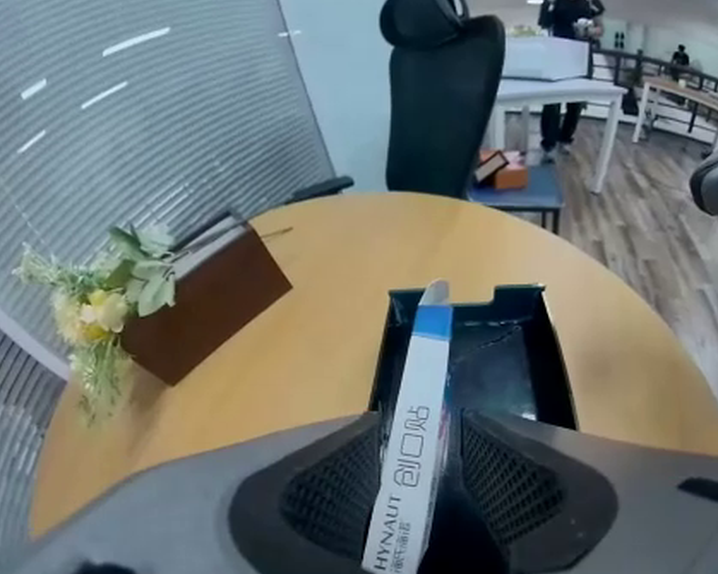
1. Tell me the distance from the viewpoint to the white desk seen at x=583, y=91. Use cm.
About 78.8 centimeters.
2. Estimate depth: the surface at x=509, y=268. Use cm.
About 25.3 centimeters.
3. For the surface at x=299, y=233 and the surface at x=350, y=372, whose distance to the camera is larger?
The surface at x=299, y=233.
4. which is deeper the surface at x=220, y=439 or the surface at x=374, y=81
The surface at x=374, y=81.
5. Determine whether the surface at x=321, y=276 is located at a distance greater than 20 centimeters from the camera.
Yes.
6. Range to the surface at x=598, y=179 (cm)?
About 120.5 centimeters.
